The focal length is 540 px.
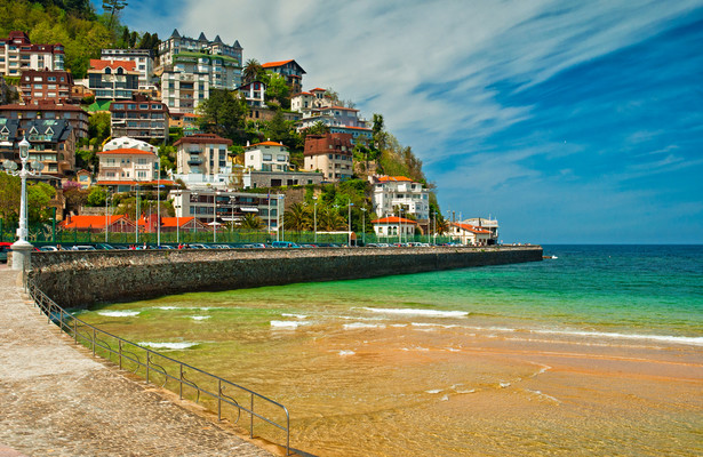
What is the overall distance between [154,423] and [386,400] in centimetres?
622

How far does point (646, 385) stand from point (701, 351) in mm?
6497

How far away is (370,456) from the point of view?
9.38 m

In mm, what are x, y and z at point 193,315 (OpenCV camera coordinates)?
(-7834, 4343, 26844)

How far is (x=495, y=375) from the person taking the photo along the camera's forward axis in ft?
50.4

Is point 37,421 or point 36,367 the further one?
point 36,367

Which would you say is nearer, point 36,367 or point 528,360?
point 36,367

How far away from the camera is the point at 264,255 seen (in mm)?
47812

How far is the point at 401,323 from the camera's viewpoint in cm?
2503

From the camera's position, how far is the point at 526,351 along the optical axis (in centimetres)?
1883

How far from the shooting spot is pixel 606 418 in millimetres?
11758

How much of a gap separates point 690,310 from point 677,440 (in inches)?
1024

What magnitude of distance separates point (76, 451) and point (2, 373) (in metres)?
4.32

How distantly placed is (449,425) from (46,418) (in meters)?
7.36

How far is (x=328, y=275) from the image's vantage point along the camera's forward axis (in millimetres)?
54969

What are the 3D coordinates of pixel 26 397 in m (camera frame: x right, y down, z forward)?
(-5.27, 2.74, 8.78)

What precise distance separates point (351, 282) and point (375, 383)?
3909cm

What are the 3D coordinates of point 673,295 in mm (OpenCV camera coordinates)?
(25290, 5246, 42406)

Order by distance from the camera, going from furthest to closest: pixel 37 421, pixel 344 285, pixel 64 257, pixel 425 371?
pixel 344 285
pixel 64 257
pixel 425 371
pixel 37 421

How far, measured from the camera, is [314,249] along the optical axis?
178 feet

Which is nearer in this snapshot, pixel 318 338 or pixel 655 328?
pixel 318 338

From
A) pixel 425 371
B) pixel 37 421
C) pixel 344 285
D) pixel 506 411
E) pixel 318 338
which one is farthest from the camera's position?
pixel 344 285

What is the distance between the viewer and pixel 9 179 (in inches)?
2355
